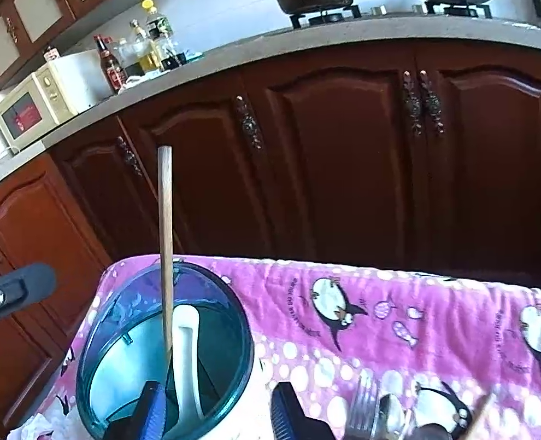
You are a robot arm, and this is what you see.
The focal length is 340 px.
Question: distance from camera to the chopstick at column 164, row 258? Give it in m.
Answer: I'd estimate 0.208m.

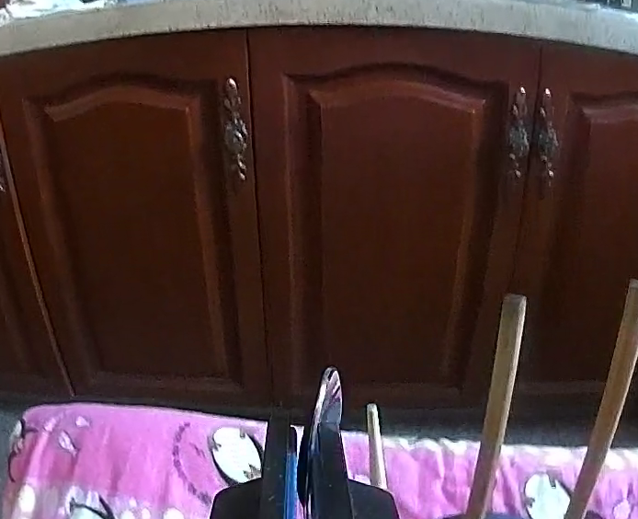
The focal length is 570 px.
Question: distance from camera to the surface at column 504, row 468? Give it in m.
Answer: I'd estimate 0.303m.

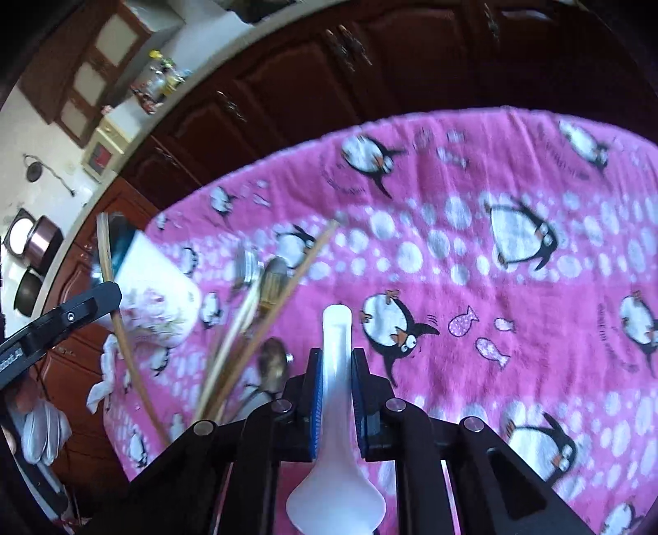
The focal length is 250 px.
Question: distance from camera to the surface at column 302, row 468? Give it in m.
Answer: I'd estimate 0.134m.

